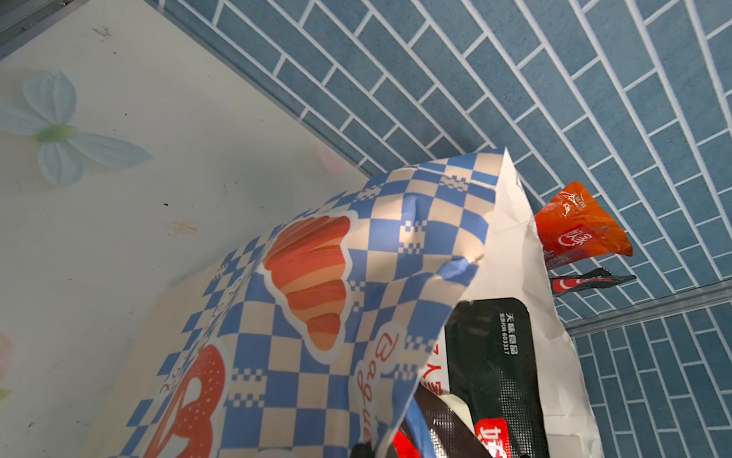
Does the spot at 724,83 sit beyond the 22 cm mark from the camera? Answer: yes
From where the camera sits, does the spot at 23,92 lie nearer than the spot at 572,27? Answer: yes
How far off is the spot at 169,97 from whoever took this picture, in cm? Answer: 40.1 cm
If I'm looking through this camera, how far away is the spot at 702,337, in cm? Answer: 69.4 cm
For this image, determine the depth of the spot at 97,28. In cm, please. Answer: 38.6 cm
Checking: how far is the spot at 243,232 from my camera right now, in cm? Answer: 38.1 cm
